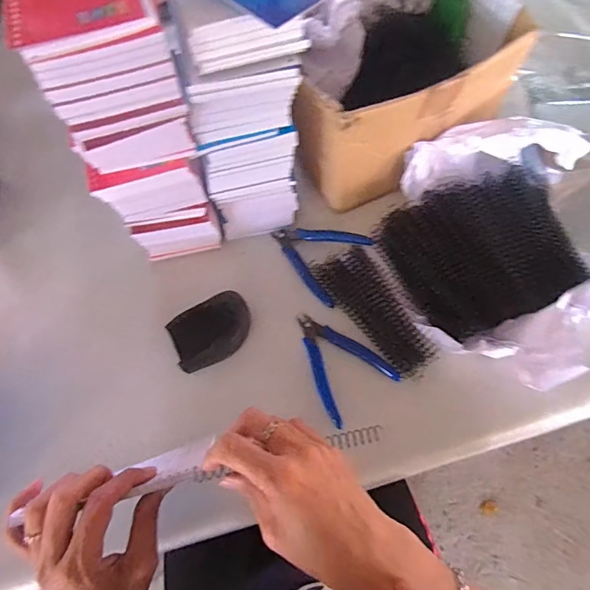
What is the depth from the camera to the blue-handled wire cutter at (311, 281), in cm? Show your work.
Edge pixels: (274, 238), (371, 238)
Real size across the line of sight ≈ 11.1 cm
Size in pixels = 371 - 274 = 97 px
Focal length ≈ 430 px
Depth = focal length × real size / size in pixels = 430 × 11.1 / 97 = 49.2 cm
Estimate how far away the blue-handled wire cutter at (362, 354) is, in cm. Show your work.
Edge pixels: (299, 316), (341, 429)
Real size across the line of sight ≈ 12.4 cm
Size in pixels = √((341 - 299)² + (429 - 316)²) = 121 px
Depth = focal length × real size / size in pixels = 430 × 12.4 / 121 = 44.1 cm
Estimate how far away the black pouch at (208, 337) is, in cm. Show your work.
Edge pixels: (175, 350), (250, 312)
Real size across the line of sight ≈ 8.7 cm
Size in pixels = √((250 - 175)² + (350 - 312)²) = 84 px
Depth = focal length × real size / size in pixels = 430 × 8.7 / 84 = 44.5 cm
